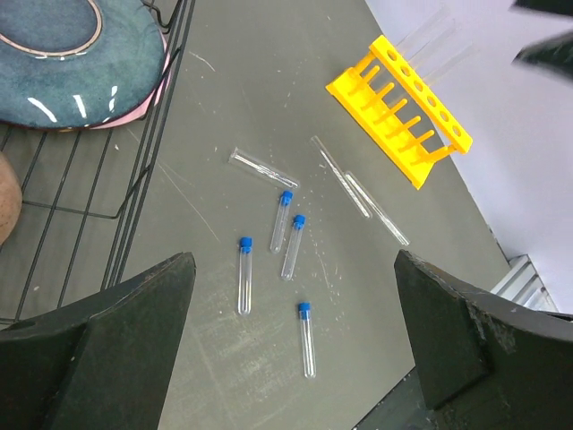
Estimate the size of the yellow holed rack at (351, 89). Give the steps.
True size ≈ 21.3 cm
Opposite edges: (357, 65), (441, 158)
Size in the image = sqrt((441 - 357)^2 + (158 - 65)^2) = 125 px
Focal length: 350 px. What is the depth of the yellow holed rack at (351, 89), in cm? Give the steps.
Depth = focal length * true size / size in the image = 350 * 21.3 / 125 = 59.6 cm
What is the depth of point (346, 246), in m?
0.491
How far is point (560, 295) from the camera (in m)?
0.699
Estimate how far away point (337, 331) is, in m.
0.438
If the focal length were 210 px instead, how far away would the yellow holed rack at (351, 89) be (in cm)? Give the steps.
Depth = focal length * true size / size in the image = 210 * 21.3 / 125 = 35.8 cm
